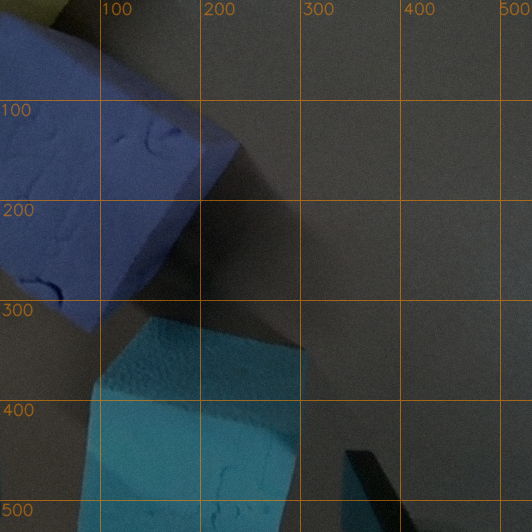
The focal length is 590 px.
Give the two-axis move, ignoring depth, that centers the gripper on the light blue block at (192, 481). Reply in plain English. Needs 0.6 centimetres to the right and 0.1 centimetres down to point at the light blue block at (192, 481).
